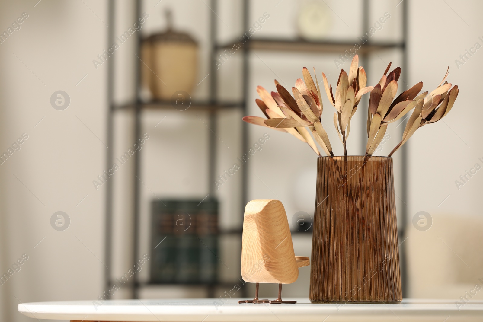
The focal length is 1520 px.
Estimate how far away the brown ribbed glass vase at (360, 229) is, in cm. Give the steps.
Endpoints: (355, 155), (355, 302)
True span ≈ 23.7 cm
Span in the image = 302 − 155 = 147 px
Distance = focal length × true span ÷ span in the image = 1520 × 23.7 ÷ 147 = 245.1 cm
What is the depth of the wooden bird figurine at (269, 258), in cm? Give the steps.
Endpoints: (278, 200), (272, 304)
True span ≈ 16.7 cm
Span in the image = √((278 − 272)² + (304 − 200)²) = 104 px
Distance = focal length × true span ÷ span in the image = 1520 × 16.7 ÷ 104 = 244.1 cm
